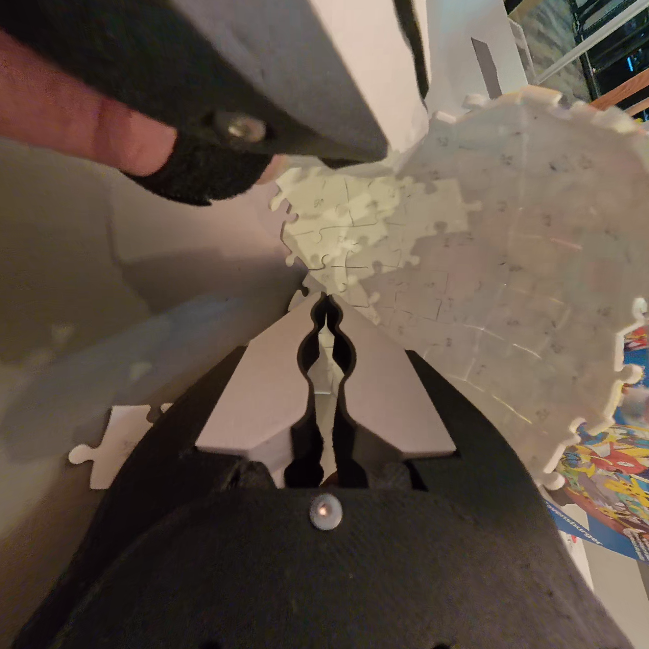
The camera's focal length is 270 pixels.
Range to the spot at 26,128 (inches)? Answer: The depth of the spot at 26,128 is 1.4 inches.
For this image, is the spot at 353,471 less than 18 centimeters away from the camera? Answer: yes
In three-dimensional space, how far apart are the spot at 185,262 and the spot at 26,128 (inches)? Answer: The spot at 185,262 and the spot at 26,128 are 3.5 inches apart.
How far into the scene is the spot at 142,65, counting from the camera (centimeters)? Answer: The estimated depth of the spot at 142,65 from the camera is 2.4 centimeters.
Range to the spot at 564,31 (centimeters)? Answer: The distance from the camera to the spot at 564,31 is 392.2 centimeters.
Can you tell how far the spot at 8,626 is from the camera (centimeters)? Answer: The spot at 8,626 is at a depth of 7.9 centimeters.
